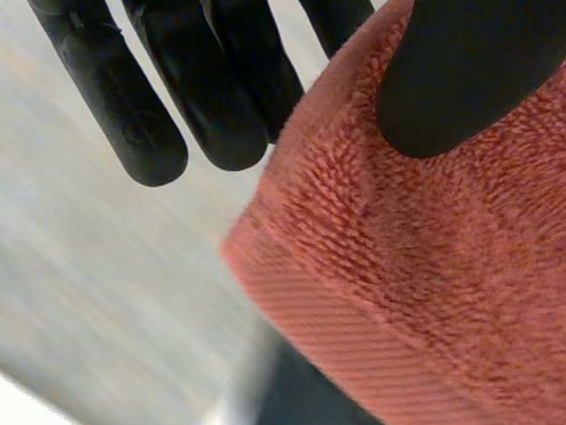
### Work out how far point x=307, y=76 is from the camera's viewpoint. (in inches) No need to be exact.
24 in

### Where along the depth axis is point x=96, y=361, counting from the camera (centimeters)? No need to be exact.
60 cm

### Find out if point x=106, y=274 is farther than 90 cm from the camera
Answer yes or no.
no

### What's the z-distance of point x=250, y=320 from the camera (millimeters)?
626 mm

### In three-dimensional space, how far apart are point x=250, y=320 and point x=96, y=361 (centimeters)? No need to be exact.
18 cm

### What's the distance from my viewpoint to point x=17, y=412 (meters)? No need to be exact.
0.54 m

